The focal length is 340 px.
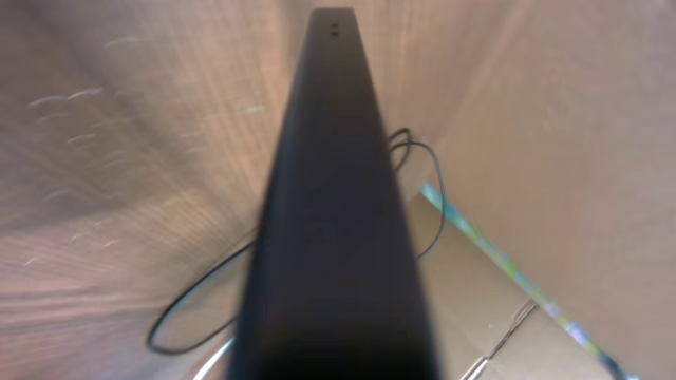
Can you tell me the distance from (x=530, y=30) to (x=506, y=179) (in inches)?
13.26

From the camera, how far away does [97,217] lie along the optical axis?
16.3 centimetres

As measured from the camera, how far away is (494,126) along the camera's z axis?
642 millimetres

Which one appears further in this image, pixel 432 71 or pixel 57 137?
pixel 432 71

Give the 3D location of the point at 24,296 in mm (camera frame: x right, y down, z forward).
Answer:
(-153, 51, 166)

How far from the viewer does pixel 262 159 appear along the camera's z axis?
0.766 feet

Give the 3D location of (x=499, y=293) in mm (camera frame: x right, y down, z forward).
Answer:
(456, 294, 972)

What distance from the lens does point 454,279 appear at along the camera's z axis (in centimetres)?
98.7

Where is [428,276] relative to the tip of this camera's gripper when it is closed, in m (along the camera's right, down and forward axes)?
(0.260, 0.213, 0.897)

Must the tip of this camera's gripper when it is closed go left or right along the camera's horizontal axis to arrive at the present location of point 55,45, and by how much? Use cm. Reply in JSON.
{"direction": "left", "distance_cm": 8.3}

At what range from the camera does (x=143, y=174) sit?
16.4cm

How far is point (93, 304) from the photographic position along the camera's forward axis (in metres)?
0.21

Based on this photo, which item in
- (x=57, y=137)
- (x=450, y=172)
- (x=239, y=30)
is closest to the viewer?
(x=57, y=137)

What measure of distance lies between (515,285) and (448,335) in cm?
24.8

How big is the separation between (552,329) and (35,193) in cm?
113.8

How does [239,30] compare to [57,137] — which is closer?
[57,137]

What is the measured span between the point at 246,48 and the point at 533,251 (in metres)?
0.87

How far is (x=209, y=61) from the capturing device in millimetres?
144

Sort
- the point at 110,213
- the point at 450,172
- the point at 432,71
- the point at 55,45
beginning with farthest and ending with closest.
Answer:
the point at 450,172 > the point at 432,71 > the point at 110,213 > the point at 55,45

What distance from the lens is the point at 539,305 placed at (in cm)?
95.9

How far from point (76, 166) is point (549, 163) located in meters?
0.67

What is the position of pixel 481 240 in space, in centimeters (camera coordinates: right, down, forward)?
(41.0, 14.3, 98.8)

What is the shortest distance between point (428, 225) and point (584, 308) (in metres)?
0.43

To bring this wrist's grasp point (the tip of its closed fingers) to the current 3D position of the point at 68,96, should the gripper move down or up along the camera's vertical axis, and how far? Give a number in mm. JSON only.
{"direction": "up", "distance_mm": 65}

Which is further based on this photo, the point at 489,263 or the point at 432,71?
the point at 489,263

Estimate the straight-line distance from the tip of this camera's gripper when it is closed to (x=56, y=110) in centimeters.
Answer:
11.3

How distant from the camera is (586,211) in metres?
0.61
